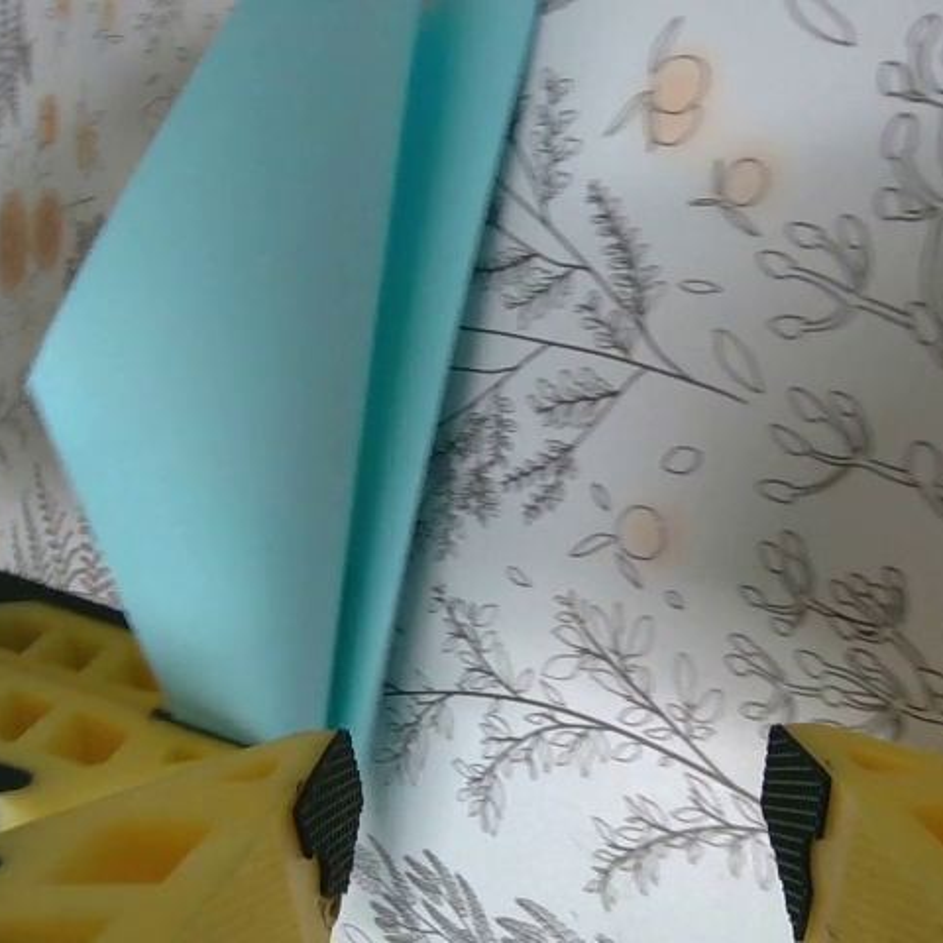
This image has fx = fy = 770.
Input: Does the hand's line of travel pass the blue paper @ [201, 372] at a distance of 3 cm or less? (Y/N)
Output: N
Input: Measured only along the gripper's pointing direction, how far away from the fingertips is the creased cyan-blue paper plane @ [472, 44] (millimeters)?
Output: 87 mm
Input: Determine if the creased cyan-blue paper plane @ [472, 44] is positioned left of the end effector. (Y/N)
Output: Y
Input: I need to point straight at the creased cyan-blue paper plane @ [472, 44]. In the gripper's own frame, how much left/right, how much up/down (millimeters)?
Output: left: 15 mm, then up: 83 mm
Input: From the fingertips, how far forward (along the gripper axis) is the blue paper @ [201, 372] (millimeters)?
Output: 43 mm
